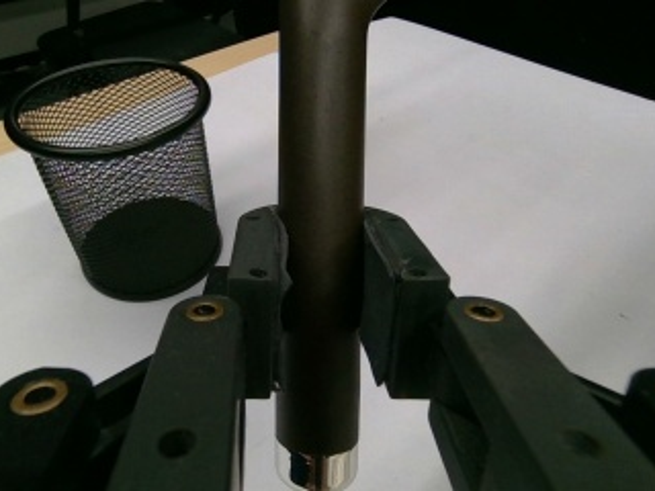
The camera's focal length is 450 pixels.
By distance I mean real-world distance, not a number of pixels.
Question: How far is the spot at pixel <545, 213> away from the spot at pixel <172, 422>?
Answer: About 31.1 centimeters

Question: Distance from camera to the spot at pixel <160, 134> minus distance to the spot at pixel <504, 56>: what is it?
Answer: About -32.6 centimeters

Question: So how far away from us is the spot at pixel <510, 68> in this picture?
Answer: About 47.8 centimeters

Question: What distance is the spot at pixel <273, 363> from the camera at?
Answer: About 8.1 centimeters

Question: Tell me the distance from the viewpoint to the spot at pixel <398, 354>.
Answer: About 8.4 centimeters

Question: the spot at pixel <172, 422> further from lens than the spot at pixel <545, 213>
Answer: No

